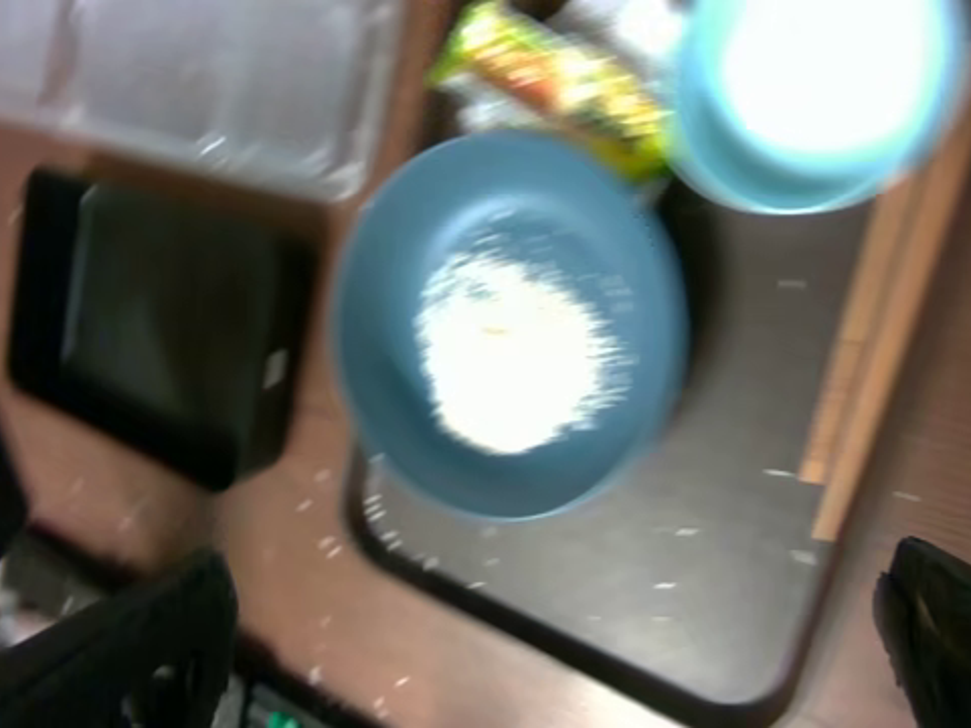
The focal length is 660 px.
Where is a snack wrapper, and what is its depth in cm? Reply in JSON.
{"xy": [581, 98], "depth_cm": 33.3}
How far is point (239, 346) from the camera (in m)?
0.47
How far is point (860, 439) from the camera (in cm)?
31.5
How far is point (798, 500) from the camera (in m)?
0.33
